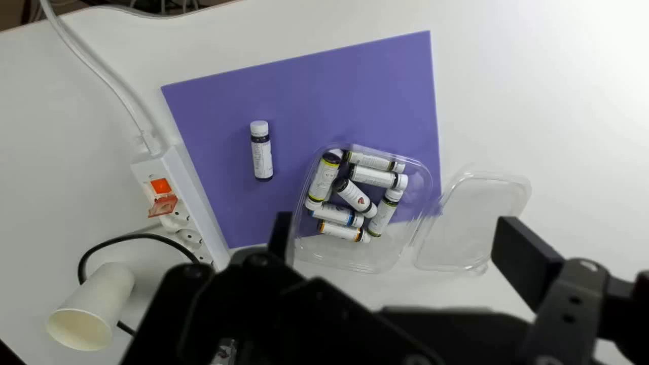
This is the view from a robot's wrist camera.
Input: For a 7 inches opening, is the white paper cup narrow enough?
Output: yes
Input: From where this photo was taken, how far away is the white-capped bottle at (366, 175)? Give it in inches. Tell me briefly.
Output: Looks like 19.0 inches.
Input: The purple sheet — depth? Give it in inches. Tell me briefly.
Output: The camera is 18.0 inches from the purple sheet.
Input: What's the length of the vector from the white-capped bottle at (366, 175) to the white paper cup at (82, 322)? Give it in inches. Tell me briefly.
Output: About 18.8 inches, straight-line.
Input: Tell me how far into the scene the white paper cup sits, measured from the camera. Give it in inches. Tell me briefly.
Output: Approximately 22.0 inches.
